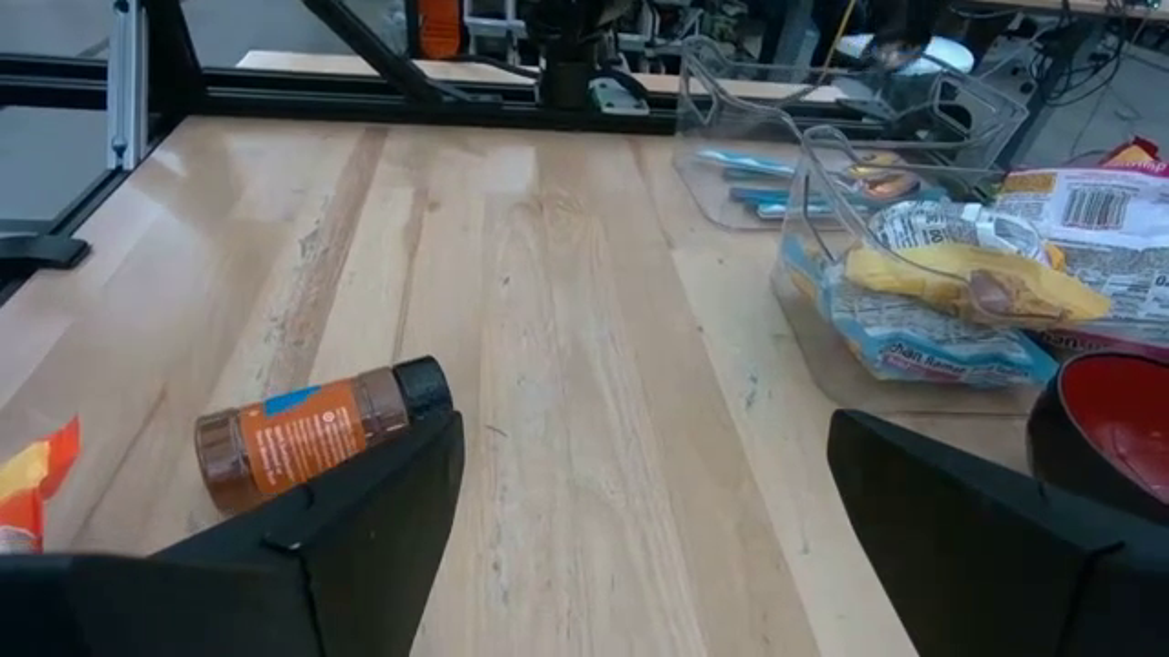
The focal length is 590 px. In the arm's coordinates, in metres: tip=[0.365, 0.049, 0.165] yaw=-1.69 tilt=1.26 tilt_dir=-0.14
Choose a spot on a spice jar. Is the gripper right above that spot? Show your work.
Spice jar: at (274, 440)
Going straight down, the gripper lands: below the image
Error right in the image: about -0.136 m
Error up in the image: about 0.091 m
Image right, in the arm's axes = (cos(yaw), sin(yaw)) = (cos(-1.69), sin(-1.69)) = (-0.119, -0.993)
Image up, in the arm's axes = (-sin(yaw), cos(yaw)) = (0.993, -0.119)
Move = error right * image right + error up * image up = -0.136 * (-0.119, -0.993) + 0.091 * (0.993, -0.119) = (0.107, 0.124) m
Goal = tip + move = (0.365, 0.049) + (0.107, 0.124) = (0.472, 0.173) m
Length of the move = sqrt(0.107^2 + 0.124^2) = 0.164 m
Lined up (within 0.02 m)? 0.164 >= 0.02, so no
